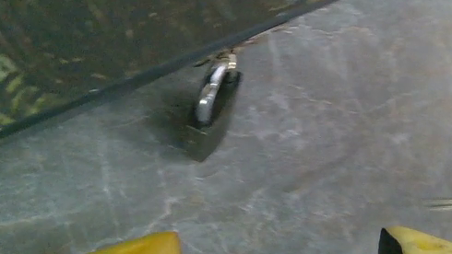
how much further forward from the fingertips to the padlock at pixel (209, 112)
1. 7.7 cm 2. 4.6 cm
2
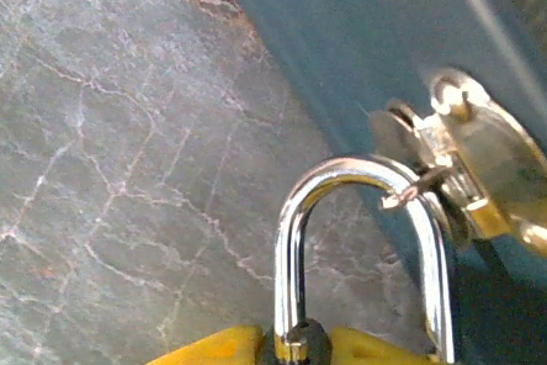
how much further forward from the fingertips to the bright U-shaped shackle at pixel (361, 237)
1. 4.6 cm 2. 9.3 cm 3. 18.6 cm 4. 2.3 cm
4
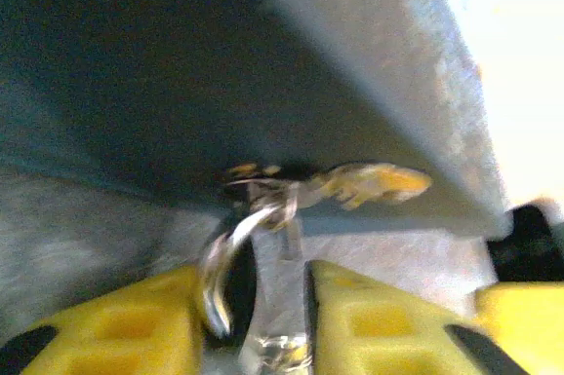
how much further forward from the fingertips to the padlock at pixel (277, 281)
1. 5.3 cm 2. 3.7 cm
2
